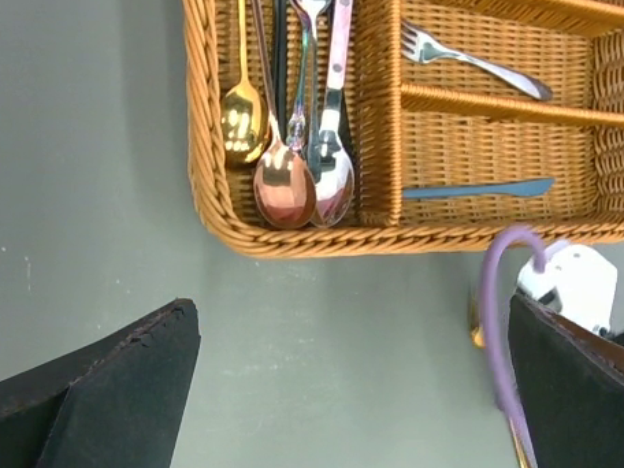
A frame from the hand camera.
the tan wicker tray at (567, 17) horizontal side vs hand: right
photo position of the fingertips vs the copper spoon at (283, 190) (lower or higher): lower
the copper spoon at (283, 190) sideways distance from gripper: left: 4.2 centimetres
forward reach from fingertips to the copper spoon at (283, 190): 15.5 centimetres
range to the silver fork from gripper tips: 31.2 centimetres
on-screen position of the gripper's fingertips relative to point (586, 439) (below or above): above
